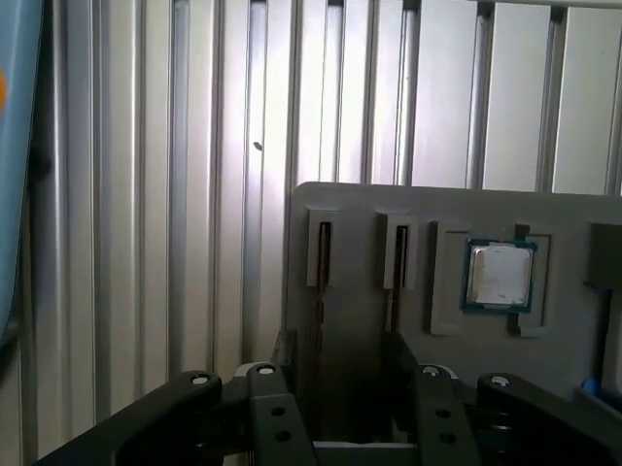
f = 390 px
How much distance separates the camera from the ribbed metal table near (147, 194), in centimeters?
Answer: 20.3 centimeters
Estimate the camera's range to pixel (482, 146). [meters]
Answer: 0.206 meters
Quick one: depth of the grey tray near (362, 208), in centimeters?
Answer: 19.8 centimeters
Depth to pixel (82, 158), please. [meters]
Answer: 0.200 meters
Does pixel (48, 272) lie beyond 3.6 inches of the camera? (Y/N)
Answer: Y
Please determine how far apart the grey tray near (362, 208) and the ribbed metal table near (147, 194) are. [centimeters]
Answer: 11.3 centimeters
